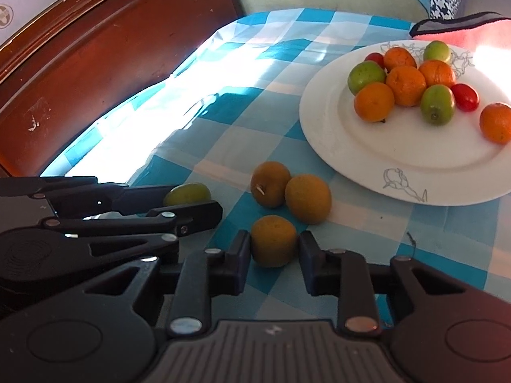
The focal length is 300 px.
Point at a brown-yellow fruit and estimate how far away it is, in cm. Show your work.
Location: (309, 199)
Opposite edges: (308, 174), (308, 224)
Span in pixels = 224 - 174 = 50 px
Actual span ≈ 2.9 cm
Distance from the camera = focal length · actual span / span in pixels = 300 · 2.9 / 50 = 17.4 cm
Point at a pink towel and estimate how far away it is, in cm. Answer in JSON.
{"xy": [507, 51], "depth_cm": 21.5}
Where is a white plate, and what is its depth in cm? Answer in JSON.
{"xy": [402, 158], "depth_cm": 18.8}
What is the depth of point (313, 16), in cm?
40.1
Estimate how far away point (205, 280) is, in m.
0.077
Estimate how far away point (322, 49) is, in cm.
33.4
